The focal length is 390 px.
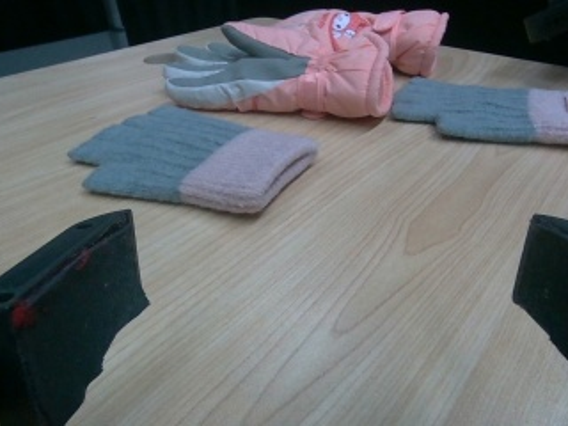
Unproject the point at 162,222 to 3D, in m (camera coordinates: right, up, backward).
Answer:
(-0.066, -0.005, -0.212)

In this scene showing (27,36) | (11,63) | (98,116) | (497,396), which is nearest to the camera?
(497,396)

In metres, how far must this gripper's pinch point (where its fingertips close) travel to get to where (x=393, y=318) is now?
0.06

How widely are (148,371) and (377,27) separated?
1.193ft

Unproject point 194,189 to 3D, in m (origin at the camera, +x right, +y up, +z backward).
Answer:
(-0.050, 0.014, -0.219)

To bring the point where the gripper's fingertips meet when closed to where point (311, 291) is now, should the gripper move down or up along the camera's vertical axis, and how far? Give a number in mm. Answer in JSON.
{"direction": "down", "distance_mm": 27}

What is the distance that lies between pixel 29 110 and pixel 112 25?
1.41m

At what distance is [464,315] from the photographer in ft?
0.51

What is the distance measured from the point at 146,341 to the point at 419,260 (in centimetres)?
12.6

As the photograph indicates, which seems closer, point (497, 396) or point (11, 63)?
point (497, 396)

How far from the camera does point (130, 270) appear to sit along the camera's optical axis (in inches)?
3.41

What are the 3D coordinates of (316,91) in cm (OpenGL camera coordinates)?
(2.5, 9.3, -29.3)

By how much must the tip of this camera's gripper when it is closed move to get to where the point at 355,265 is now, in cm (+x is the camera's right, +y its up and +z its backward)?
(2.2, -1.7, -6.8)

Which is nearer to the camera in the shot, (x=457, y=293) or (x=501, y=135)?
(x=457, y=293)

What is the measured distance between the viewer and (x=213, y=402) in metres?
0.13

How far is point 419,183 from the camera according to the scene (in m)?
0.23

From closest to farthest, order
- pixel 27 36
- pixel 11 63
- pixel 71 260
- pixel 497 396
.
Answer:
pixel 71 260 < pixel 497 396 < pixel 11 63 < pixel 27 36

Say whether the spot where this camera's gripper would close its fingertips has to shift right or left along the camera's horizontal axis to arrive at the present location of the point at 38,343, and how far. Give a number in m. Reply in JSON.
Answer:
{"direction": "left", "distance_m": 0.050}

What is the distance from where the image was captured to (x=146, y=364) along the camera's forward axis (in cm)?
14.4

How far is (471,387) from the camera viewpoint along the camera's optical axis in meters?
0.13

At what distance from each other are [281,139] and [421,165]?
0.09 metres

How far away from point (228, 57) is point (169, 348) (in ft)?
0.94

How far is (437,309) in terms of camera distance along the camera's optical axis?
0.16 metres

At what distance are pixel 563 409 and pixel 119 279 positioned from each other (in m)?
0.14

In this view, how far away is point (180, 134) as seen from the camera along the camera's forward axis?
0.28 m

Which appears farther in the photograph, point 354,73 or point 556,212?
point 354,73

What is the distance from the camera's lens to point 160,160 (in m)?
0.25
